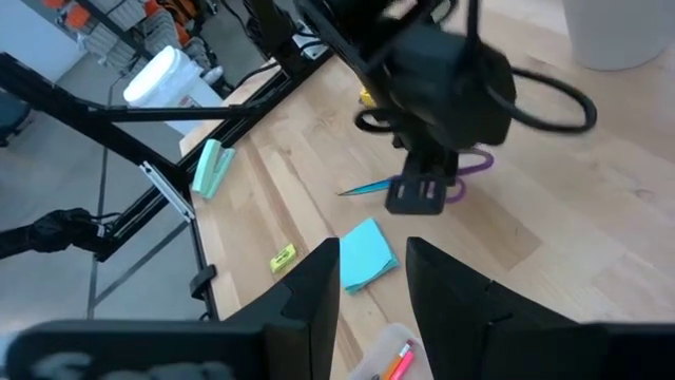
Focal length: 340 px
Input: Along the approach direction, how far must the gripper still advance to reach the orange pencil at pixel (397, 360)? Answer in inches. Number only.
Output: 7.3
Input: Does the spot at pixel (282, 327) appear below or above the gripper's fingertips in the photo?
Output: below
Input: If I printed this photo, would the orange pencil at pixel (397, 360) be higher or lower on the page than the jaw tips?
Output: lower
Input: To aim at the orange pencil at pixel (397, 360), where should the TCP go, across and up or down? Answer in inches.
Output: 2.0 right; 9.6 down
